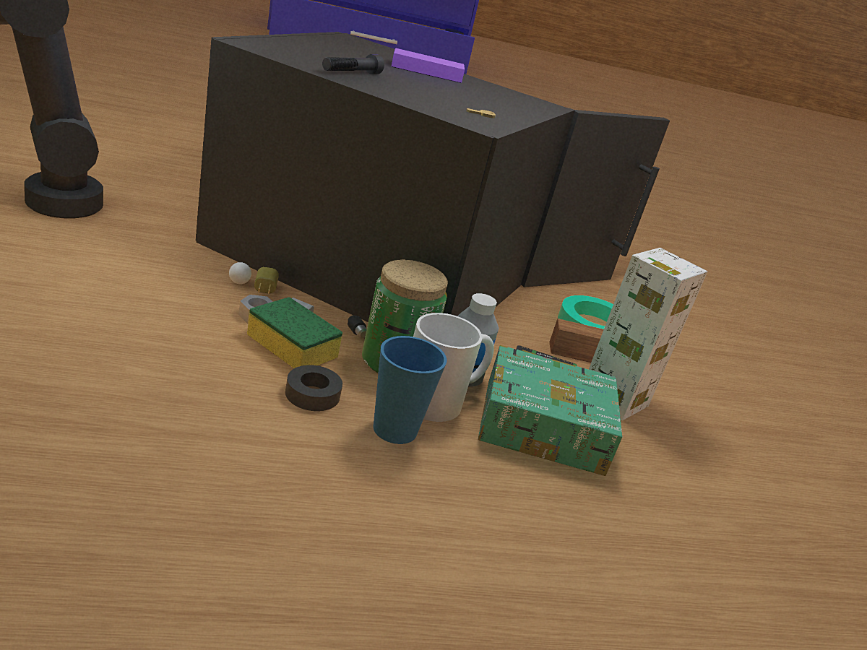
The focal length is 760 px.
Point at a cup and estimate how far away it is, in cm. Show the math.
Position in the image: (405, 386)
Edge pixels: (404, 443), (415, 337)
Apparent size = sqrt((415 - 404)^2 + (443 - 337)^2) = 107 px
Real size: about 11.2 cm
Distance from the camera = focal length * real size / apparent size = 760 * 11.2 / 107 = 79.6 cm
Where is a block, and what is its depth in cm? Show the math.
Position in the image: (428, 65)
Edge pixels: (393, 57), (463, 73)
Apparent size = sqrt((463 - 393)^2 + (73 - 57)^2) = 72 px
Real size: about 10.1 cm
Distance from the camera = focal length * real size / apparent size = 760 * 10.1 / 72 = 106.6 cm
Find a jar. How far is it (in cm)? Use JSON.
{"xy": [402, 303], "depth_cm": 85.7}
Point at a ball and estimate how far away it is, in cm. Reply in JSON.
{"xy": [240, 273], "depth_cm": 101.1}
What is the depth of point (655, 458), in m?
0.889
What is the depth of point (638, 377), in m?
0.914
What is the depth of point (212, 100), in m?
1.006
